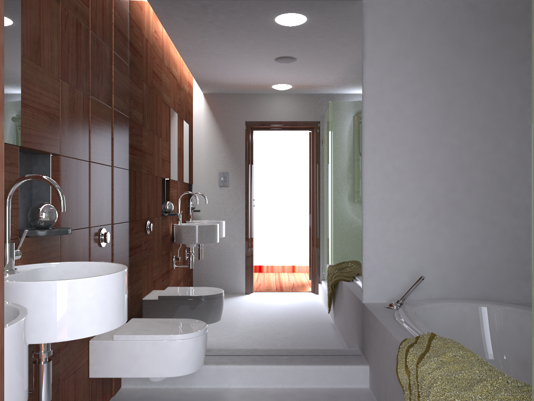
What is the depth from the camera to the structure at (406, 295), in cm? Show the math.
Opposite edges: (388, 308), (424, 277)
True size across the line of sight ≈ 28.0 cm
Size in the image = √((424 − 388)² + (308 − 277)²) = 48 px
Focal length ≈ 460 px
Depth = focal length × true size ÷ size in the image = 460 × 28.0 ÷ 48 = 268.3 cm
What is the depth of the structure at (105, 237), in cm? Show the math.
Opposite edges: (103, 227), (103, 247)
True size across the line of sight ≈ 10.1 cm
Size in the image = 247 − 227 = 20 px
Depth = focal length × true size ÷ size in the image = 460 × 10.1 ÷ 20 = 232.3 cm
